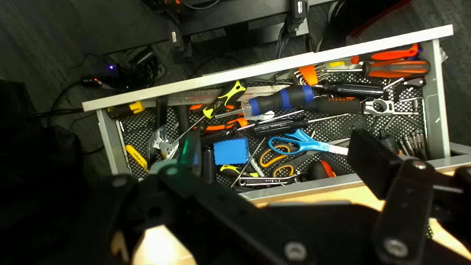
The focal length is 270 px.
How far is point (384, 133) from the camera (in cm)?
55.6
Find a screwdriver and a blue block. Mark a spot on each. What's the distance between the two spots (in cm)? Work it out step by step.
Screwdriver: at (233, 91), depth ≈ 53.3 cm
Blue block: at (231, 149), depth ≈ 56.6 cm
Difference in the image plane ≈ 11.7 cm
Depth difference = 56.6 - 53.3 = 3.3 cm
Total distance = √(difference in the image plane² + depth difference²) = √(11.7² + 3.3²) = 12.2 cm
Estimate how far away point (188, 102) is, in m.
0.550
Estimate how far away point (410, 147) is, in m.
0.553
